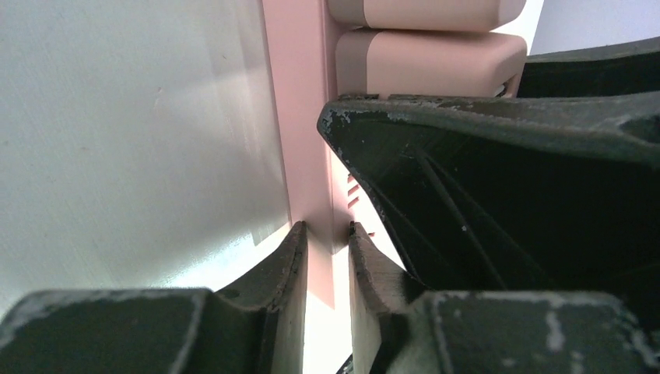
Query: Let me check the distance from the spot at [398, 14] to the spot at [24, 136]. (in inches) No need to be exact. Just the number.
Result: 4
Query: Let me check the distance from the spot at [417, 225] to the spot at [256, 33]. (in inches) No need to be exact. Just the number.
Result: 3
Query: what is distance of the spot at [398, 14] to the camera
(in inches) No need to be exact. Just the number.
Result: 3
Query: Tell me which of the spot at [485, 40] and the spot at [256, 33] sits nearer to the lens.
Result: spot at [485, 40]
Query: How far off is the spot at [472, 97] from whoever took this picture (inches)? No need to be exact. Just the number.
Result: 3
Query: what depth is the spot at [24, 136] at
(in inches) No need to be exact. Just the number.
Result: 3
